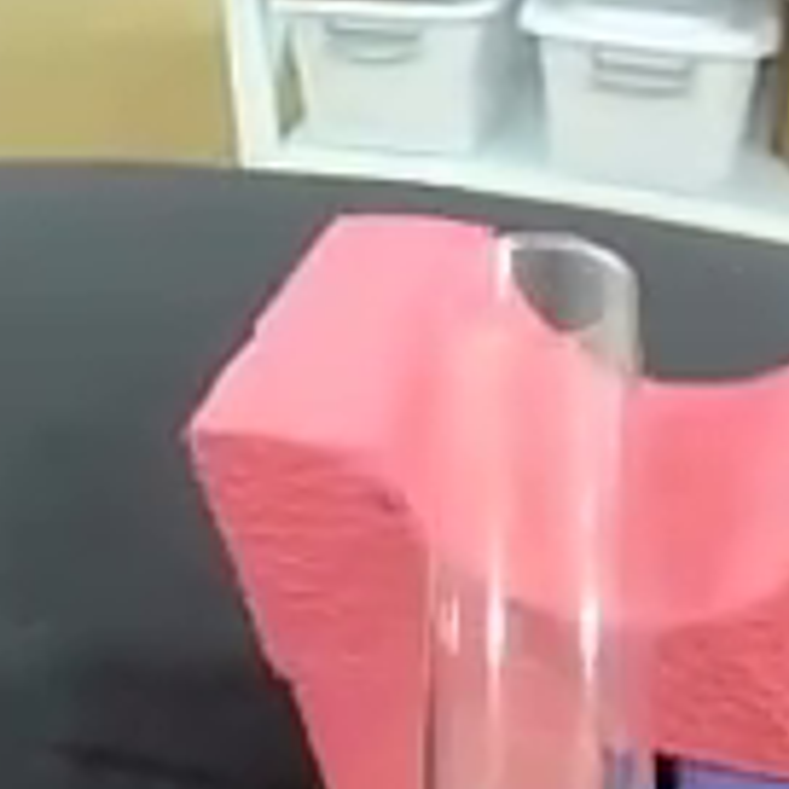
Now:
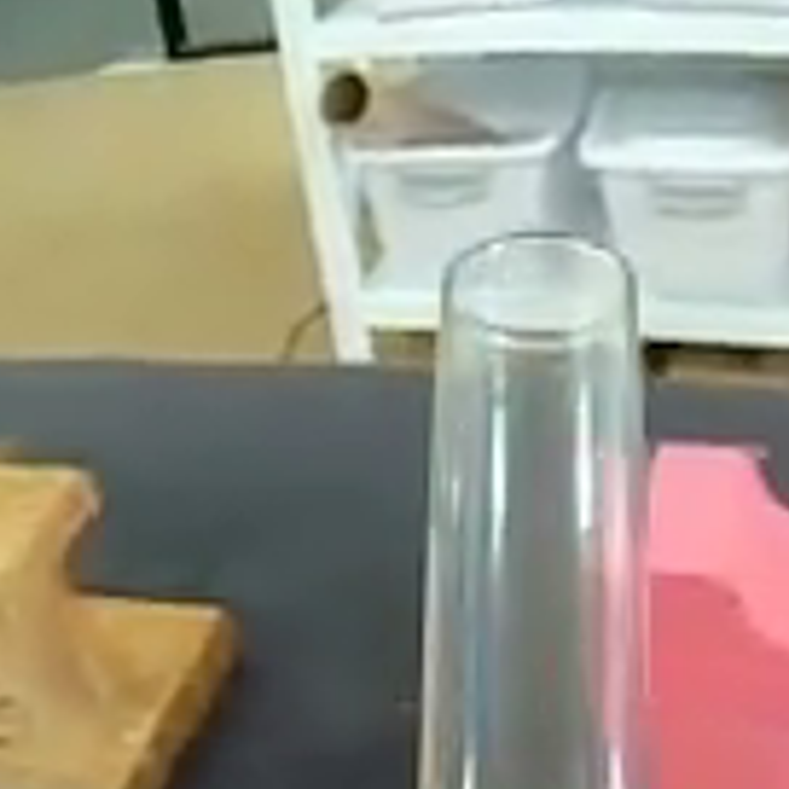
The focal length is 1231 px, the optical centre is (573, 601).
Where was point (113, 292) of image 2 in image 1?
[28, 140]
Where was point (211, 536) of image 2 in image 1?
out of view
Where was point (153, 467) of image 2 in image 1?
out of view
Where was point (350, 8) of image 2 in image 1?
out of view
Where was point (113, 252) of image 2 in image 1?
[34, 99]
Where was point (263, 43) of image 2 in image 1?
out of view
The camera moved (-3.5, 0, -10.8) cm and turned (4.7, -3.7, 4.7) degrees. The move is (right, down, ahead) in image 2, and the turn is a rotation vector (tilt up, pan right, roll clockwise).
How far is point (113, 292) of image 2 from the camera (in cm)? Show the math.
Match in image 1: (28, 140)
Lens distortion: too large to triangulate
Estimated depth ≈ 220.0 cm
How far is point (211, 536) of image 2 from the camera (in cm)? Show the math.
Match in image 1: out of view, so can't triangulate
Estimated depth ≈ 36.7 cm
